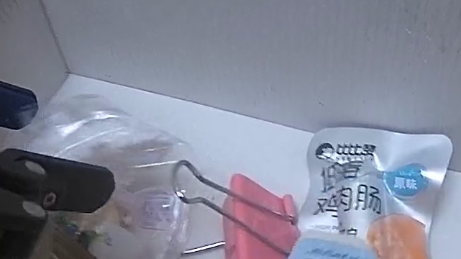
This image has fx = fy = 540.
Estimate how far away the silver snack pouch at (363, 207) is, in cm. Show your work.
Real size ≈ 5.8 cm
Endpoints: (307, 200), (431, 216)
Size in pixels = √((431 - 307)² + (216 - 200)²) = 125 px
Distance from the camera = focal length × real size / size in pixels = 540 × 5.8 / 125 = 25.1 cm
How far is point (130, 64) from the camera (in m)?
0.283
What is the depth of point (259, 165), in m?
0.268
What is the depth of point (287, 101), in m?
0.264
